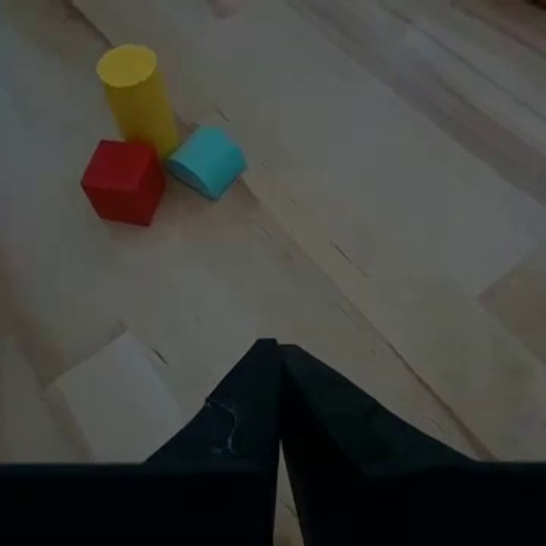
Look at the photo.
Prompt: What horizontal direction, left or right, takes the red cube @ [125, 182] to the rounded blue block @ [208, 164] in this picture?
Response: right

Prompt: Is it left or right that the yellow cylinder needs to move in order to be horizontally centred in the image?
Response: right

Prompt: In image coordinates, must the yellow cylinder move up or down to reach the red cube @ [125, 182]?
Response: down

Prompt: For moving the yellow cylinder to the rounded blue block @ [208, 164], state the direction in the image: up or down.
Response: down

